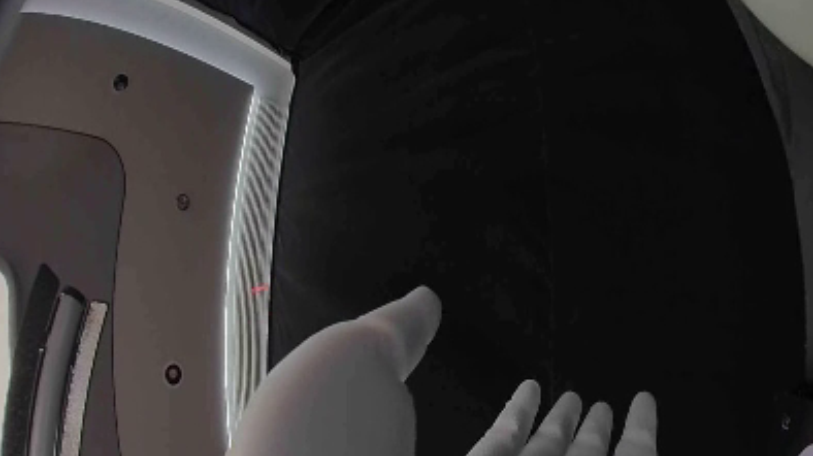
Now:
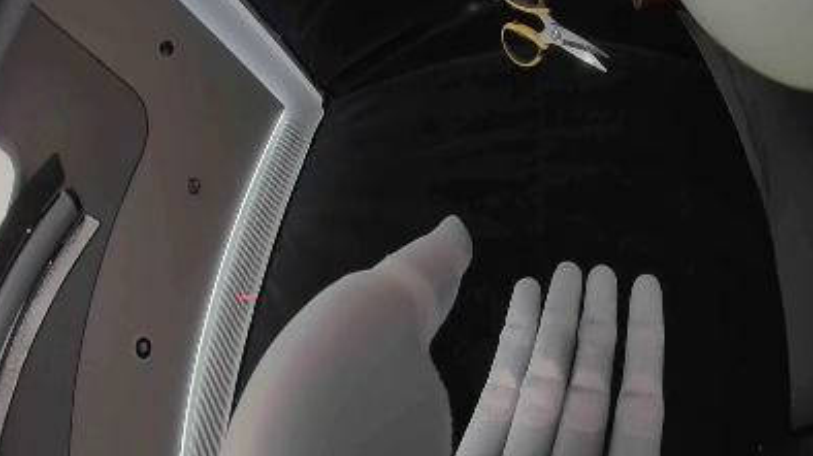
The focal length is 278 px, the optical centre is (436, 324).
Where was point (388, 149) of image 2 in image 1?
[371, 100]
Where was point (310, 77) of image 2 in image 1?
[273, 47]
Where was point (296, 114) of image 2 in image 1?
[267, 89]
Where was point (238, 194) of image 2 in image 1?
[228, 192]
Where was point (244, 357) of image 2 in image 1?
[270, 345]
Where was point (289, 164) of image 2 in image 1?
[272, 142]
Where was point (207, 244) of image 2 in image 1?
[209, 252]
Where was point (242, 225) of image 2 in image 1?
[239, 221]
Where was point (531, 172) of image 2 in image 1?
[527, 96]
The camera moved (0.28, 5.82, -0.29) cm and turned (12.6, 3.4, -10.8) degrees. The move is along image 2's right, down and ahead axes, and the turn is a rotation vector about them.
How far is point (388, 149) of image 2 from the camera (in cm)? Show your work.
Same point in image 1: (371, 100)
Lens distortion: too large to triangulate
Depth by eye ≈ 100.3 cm
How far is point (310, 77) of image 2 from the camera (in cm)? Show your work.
Same point in image 1: (273, 47)
Lens distortion: too large to triangulate
Depth by eye ≈ 133.6 cm
